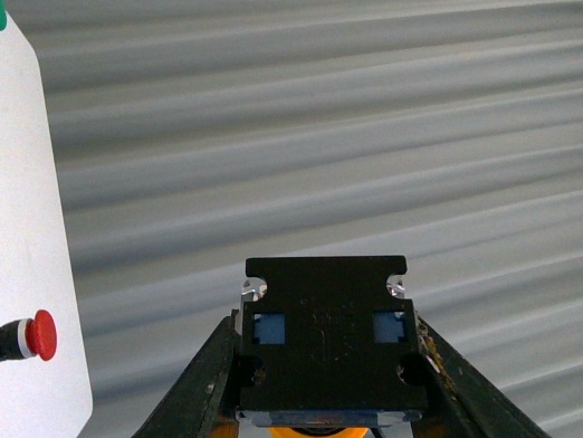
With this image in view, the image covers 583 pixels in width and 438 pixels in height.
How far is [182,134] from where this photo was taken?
3.053 feet

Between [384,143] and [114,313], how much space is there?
27.55 inches

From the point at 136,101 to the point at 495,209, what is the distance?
2.874 ft

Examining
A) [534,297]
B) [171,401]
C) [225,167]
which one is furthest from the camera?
[534,297]

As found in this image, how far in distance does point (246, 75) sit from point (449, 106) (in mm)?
505

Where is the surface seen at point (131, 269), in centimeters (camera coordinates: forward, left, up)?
(88.0, 32.2, -10.2)

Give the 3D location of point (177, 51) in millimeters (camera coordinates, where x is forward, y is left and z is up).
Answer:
(944, 241, 350)

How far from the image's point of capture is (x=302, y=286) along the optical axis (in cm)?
8.8

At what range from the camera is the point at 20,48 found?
2.555ft

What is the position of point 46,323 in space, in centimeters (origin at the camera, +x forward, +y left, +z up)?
(32.5, 18.5, -7.9)

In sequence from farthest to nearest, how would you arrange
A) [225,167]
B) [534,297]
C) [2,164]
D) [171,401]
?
1. [534,297]
2. [225,167]
3. [2,164]
4. [171,401]

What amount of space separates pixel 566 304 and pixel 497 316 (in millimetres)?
218

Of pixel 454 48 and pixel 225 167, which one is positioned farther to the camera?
pixel 454 48

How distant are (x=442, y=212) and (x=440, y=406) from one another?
106.0cm

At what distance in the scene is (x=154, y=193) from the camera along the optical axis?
904 millimetres

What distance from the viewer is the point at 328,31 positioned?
1.045m

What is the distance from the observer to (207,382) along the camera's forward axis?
0.072 metres

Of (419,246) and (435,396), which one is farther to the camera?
(419,246)

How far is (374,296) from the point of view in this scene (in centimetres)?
8.7

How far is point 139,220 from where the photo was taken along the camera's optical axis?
2.924 feet

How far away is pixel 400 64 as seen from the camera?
1089 mm

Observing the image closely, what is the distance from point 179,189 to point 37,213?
326 mm

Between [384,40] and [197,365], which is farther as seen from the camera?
[384,40]
